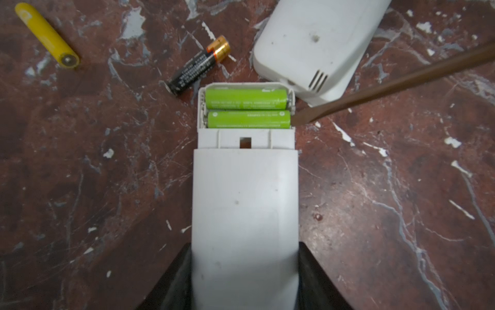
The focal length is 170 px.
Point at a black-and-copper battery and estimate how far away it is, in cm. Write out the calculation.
Location: (200, 65)
Opposite edges: (168, 90), (228, 42)
Size in the image = sqrt((228 - 168)^2 + (90 - 42)^2) = 77 px
Physical size ≈ 4.2 cm
Distance = focal length * physical size / size in the image = 170 * 4.2 / 77 = 9.3 cm
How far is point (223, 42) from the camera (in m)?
0.099
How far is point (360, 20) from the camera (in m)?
0.091
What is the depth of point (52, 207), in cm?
10.3
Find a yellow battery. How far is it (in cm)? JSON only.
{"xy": [59, 48], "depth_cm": 10.2}
